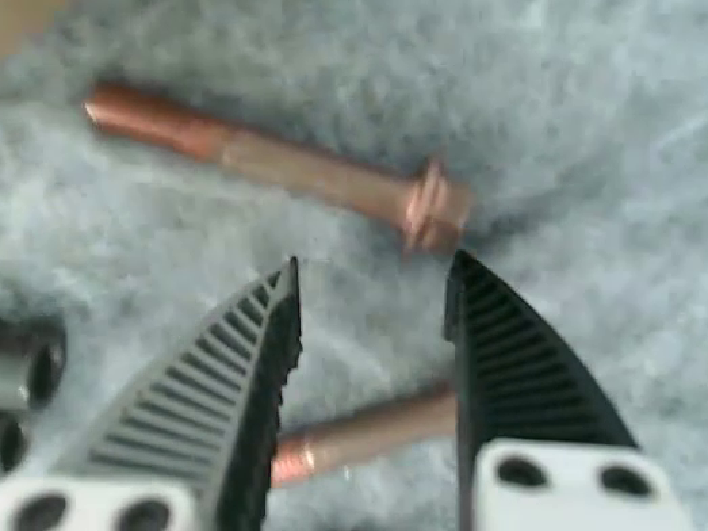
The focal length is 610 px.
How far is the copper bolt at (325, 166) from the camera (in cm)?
12.9
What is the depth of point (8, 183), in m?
0.138
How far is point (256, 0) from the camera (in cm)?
12.7
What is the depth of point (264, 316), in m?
0.108
